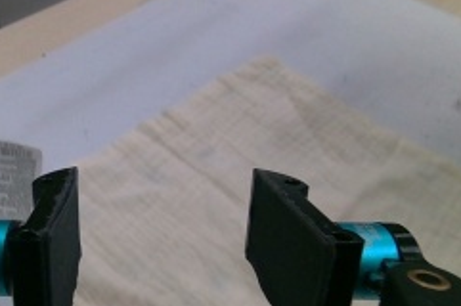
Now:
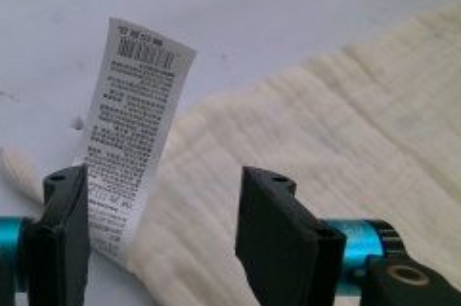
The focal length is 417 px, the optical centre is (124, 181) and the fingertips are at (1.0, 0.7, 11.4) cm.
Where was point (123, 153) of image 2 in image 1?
[16, 210]
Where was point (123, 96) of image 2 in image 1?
[9, 177]
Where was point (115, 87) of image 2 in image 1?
[4, 172]
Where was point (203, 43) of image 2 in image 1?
[72, 126]
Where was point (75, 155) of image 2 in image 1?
out of view
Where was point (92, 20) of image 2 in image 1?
out of view
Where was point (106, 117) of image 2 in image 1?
[2, 190]
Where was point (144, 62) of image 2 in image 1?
[17, 156]
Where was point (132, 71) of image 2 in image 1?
[12, 162]
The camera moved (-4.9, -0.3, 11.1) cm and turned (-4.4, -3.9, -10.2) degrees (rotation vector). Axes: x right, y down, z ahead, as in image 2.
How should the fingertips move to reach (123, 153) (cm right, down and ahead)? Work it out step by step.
In image 1: (16, 210)
Lens distortion: small
Corrected for the turn = (16, 210) rotated by (4.4, 3.9, 10.2) degrees = (45, 161)
Parallax in x = 45 − 123 = -78 px
Pixels from centre = 45 − 124 = -79 px
Depth = (focal length × move right − pixels from centre × move ahead) / parallax = (417 × (-4.9) − (-79) × 11.1) / (-78) = (-2043.3 − (-876.9)) / (-78) = -1166.4 / (-78) = 15.0 cm
Right of the camera = (x − centre x) × depth / focal length = (123 − 124) × 15.0 / 417 = 0.0 cm
Down from the camera = (y − centre y) × depth / focal length = (153 − 181) × 15.0 / 417 = -1.0 cm
Offset = (right, down, depth) − fingertips = (0.0, -1.0, 15.0) − (1.0, 0.7, 11.4) = (-1.0, -1.7, 3.6) cm
Between the fingers? no
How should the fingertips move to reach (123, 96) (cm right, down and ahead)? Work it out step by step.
In image 1: (9, 177)
Lens distortion: small
Corrected for the turn = (9, 177) rotated by (4.4, 3.9, 10.2) degrees = (44, 128)
Parallax in x = 44 − 123 = -79 px
Pixels from centre = 44 − 124 = -80 px
Depth = (focal length × move right − pixels from centre × move ahead) / parallax = (417 × (-4.9) − (-80) × 11.1) / (-79) = (-2043.3 − (-888)) / (-79) = -1155.3 / (-79) = 14.6 cm
Right of the camera = (x − centre x) × depth / focal length = (123 − 124) × 14.6 / 417 = 0.0 cm
Down from the camera = (y − centre y) × depth / focal length = (96 − 181) × 14.6 / 417 = -3.0 cm
Offset = (right, down, depth) − fingertips = (0.0, -3.0, 14.6) − (1.0, 0.7, 11.4) = (-1.0, -3.7, 3.2) cm
Between the fingers? no
